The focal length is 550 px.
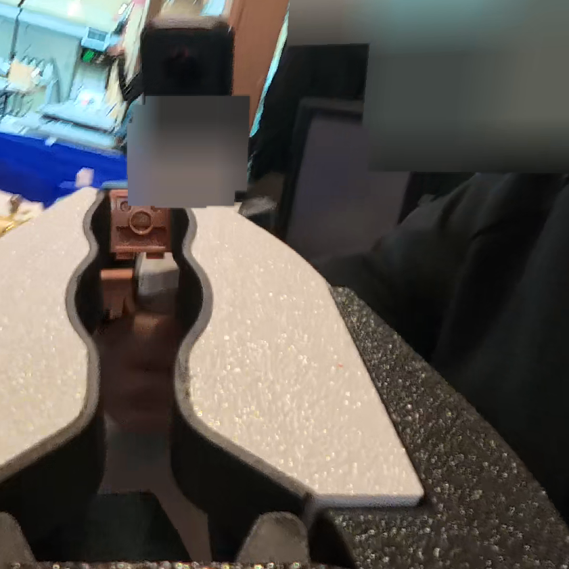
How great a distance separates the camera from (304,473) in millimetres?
69

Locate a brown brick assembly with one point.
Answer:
(139, 225)

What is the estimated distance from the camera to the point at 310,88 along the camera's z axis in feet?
4.39

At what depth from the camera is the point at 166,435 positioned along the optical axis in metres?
0.30

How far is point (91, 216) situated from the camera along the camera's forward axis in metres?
0.11

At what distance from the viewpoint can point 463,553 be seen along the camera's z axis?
0.07 metres

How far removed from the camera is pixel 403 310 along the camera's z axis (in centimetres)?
42.6

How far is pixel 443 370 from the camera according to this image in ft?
1.20

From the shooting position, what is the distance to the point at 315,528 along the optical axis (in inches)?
2.64
